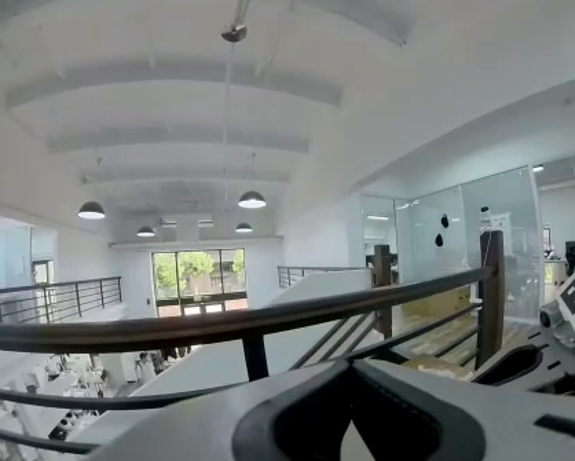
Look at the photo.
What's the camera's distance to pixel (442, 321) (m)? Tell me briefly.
Relative to the camera, pixel (442, 321) sits at a depth of 0.78m.
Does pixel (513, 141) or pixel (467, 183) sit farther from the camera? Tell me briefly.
From the camera's viewpoint, the farther of pixel (513, 141) and pixel (467, 183) is pixel (467, 183).
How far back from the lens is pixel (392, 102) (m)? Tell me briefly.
The camera is separated from pixel (392, 102) by 2.10m.
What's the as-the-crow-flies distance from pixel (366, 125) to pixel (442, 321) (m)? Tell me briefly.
The direct distance between pixel (366, 125) and pixel (442, 321) works out to 2.66m.
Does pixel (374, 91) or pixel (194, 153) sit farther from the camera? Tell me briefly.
From the camera's viewpoint, the farther of pixel (374, 91) and pixel (194, 153) is pixel (194, 153).
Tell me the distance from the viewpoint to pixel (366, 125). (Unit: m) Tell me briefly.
Measured from the camera, pixel (366, 125) is 2.61m away.
